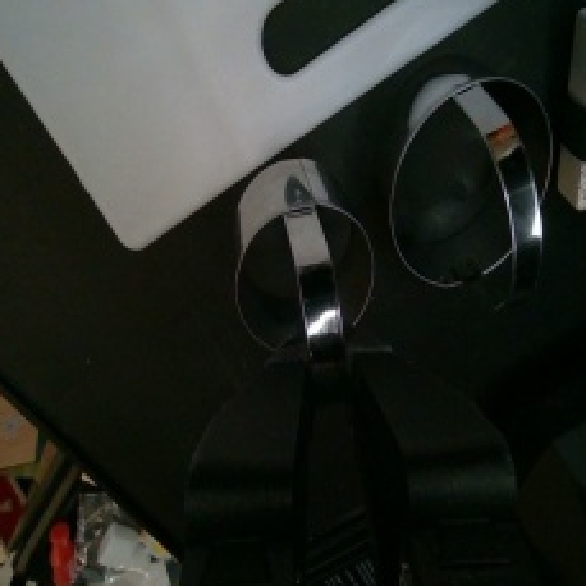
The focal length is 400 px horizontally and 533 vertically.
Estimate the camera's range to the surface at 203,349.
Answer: approximately 240mm
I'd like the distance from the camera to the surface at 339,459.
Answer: approximately 293mm
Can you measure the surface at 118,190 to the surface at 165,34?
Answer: approximately 59mm
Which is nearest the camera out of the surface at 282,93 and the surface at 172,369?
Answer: the surface at 282,93
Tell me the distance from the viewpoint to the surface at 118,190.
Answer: approximately 196mm
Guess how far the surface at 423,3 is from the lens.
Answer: approximately 178mm
